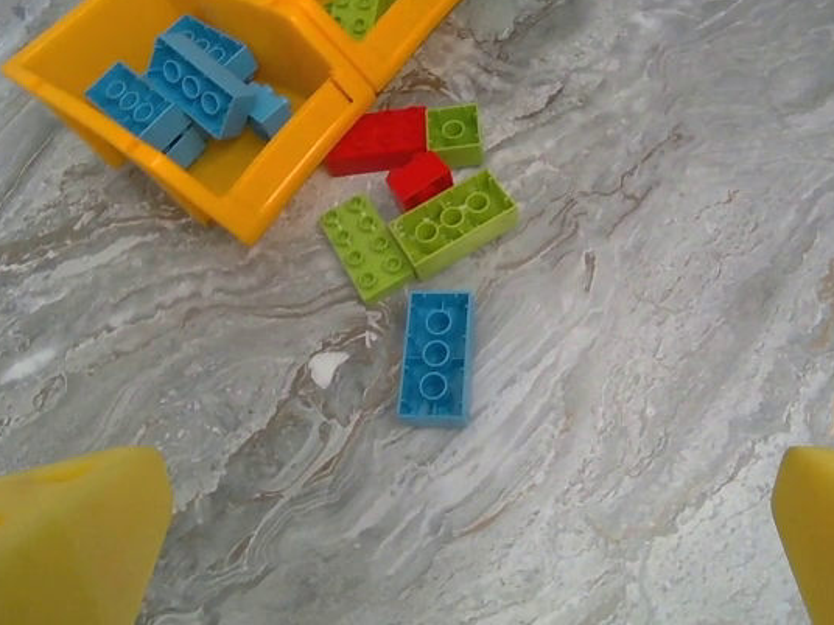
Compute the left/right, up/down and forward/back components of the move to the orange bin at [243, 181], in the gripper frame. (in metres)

left: 0.122 metres / down: 0.036 metres / forward: 0.245 metres

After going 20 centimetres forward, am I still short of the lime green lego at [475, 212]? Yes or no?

yes

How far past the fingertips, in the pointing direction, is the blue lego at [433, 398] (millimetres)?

~158 millimetres

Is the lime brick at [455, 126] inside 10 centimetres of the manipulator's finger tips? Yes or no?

no

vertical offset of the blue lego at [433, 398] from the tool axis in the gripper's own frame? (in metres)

down: 0.112 metres

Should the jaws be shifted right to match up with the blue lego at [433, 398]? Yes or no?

no

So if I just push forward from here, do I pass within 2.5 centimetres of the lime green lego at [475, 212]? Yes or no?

no

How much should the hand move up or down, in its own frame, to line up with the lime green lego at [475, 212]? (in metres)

down: 0.051 metres

